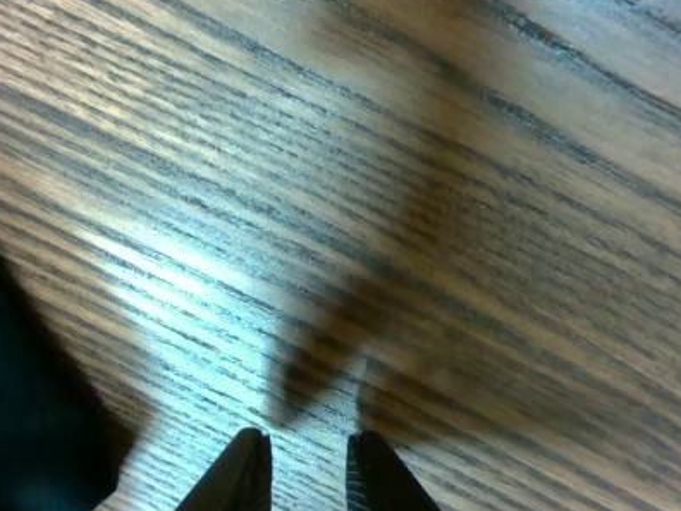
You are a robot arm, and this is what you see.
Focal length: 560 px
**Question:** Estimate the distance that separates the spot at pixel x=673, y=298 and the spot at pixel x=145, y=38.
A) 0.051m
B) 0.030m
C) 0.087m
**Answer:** C)

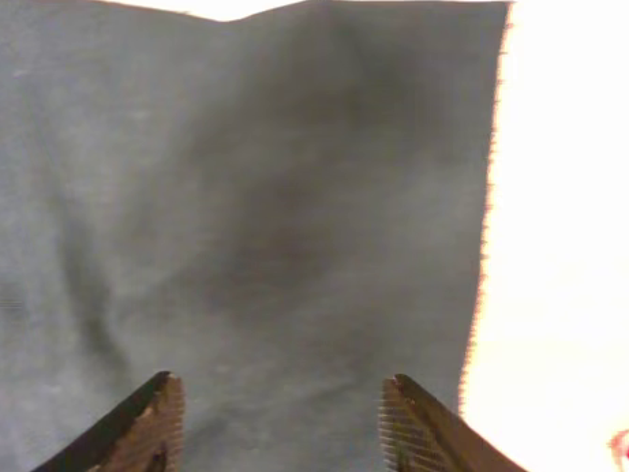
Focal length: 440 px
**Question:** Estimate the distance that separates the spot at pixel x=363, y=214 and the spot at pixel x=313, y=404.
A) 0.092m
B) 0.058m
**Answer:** A)

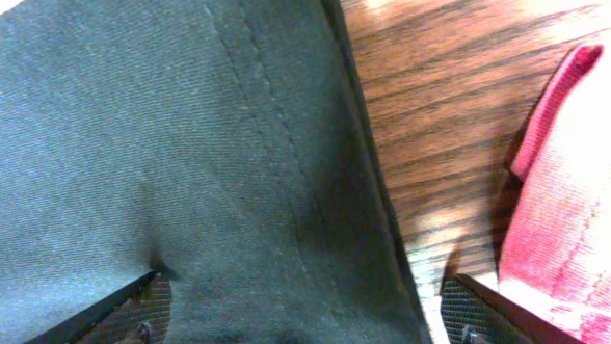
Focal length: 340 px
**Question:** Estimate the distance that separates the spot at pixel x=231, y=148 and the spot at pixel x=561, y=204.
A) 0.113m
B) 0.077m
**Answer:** B)

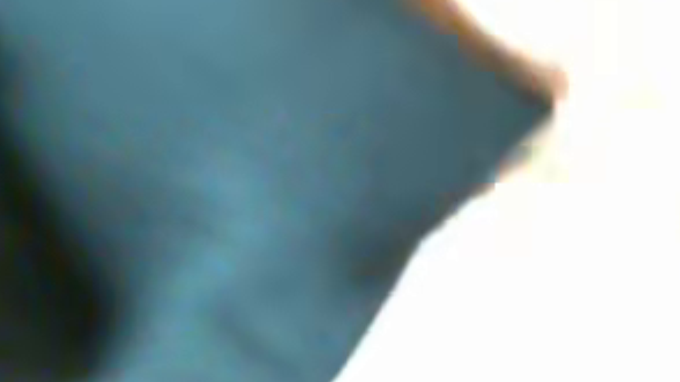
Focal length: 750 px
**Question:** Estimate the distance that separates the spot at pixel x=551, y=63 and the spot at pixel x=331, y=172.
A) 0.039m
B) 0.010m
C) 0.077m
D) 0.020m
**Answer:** A)

